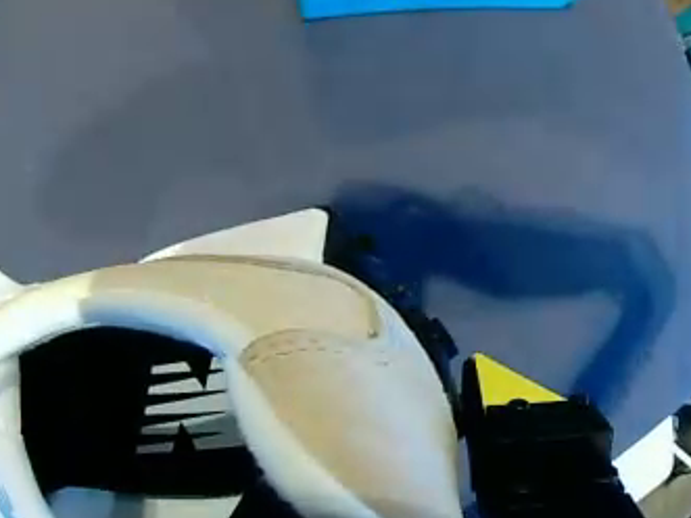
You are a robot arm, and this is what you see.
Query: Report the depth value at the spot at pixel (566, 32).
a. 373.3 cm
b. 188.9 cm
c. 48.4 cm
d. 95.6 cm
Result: c.
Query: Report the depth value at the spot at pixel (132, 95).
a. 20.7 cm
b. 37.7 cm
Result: b.
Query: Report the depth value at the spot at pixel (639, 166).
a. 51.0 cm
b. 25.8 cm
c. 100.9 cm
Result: a.
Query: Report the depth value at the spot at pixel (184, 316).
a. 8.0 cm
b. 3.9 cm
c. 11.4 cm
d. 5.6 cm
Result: a.
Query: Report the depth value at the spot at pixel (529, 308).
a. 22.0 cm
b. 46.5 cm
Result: b.
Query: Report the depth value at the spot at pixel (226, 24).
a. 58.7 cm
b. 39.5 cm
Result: b.
